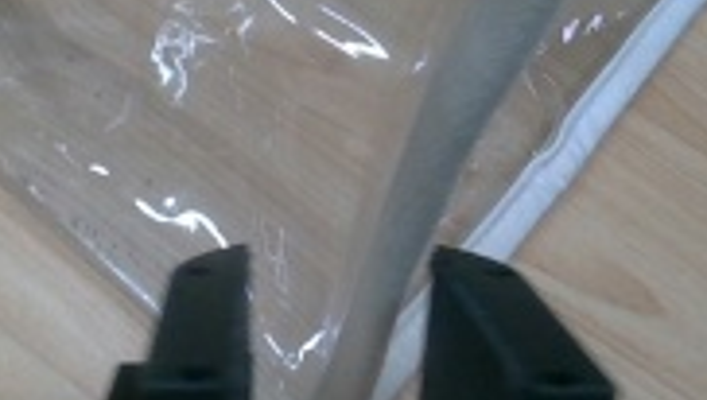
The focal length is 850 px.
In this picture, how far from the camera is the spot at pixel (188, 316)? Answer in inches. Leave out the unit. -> 3.4
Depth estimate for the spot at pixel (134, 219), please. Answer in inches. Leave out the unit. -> 6.7
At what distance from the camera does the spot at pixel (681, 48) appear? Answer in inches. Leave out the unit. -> 9.8
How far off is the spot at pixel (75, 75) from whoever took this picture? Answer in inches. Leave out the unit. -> 7.5
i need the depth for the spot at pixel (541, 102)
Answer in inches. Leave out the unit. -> 8.7
